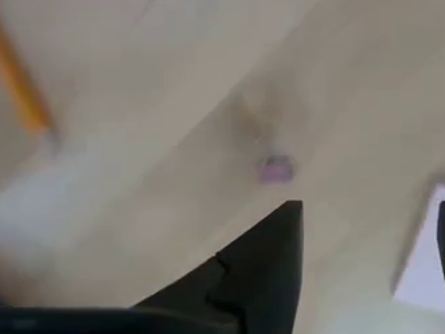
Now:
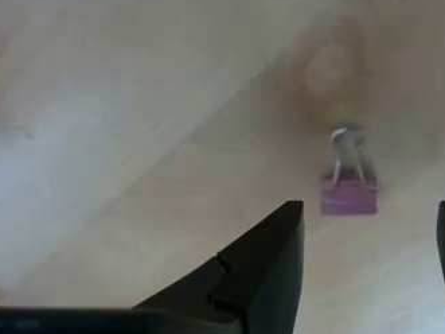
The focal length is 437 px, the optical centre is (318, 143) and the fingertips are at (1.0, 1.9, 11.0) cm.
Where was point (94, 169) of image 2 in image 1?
[120, 168]
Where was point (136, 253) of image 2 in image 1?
[138, 234]
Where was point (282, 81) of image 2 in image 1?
[229, 110]
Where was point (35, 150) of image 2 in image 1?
[87, 158]
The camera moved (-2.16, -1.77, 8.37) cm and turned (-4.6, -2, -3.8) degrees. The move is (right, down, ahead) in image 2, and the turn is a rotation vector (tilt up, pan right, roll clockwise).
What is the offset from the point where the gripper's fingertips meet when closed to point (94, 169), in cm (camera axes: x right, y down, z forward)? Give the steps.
In image 1: (120, 168)
Lens distortion: small
Corrected for the turn = (120, 168) rotated by (4.6, 2, 3.8) degrees = (138, 120)
Parallax in y = 120 - 169 = -49 px
Pixels from centre = 120 - 143 = -23 px
Depth = (focal length × move down - pixels from centre × move ahead) / parallax = (437 × (-1.77) - (-23) × 8.37) / (-49) = (-773.49 - (-192.51)) / (-49) = -580.98 / (-49) = 11.9 cm
Right of the camera = (x - centre x) × depth / focal length = (94 - 318) × 11.9 / 437 = -6.1 cm
Down from the camera = (y - centre y) × depth / focal length = (169 - 143) × 11.9 / 437 = 0.7 cm
From the fingertips = (right, down, depth) - fingertips = (-6.1, 0.7, 11.9) - (1.0, 1.9, 11.0) = (-7.1, -1.2, 0.9) cm
Between the fingers? no
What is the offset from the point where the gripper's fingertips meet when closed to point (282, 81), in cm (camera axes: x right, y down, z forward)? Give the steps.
In image 1: (229, 110)
Lens distortion: small
Corrected for the turn = (229, 110) rotated by (4.6, 2, 3.8) degrees = (248, 69)
Parallax in x = 248 - 282 = -34 px
Pixels from centre = 248 - 318 = -70 px
Depth = (focal length × move right - pixels from centre × move ahead) / parallax = (437 × (-2.16) - (-70) × 8.37) / (-34) = (-943.92 - (-585.9)) / (-34) = -358.02 / (-34) = 10.5 cm
Right of the camera = (x - centre x) × depth / focal length = (282 - 318) × 10.5 / 437 = -0.9 cm
Down from the camera = (y - centre y) × depth / focal length = (81 - 143) × 10.5 / 437 = -1.5 cm
From the fingertips = (right, down, depth) - fingertips = (-0.9, -1.5, 10.5) - (1.0, 1.9, 11.0) = (-1.9, -3.4, -0.5) cm
Between the fingers? no
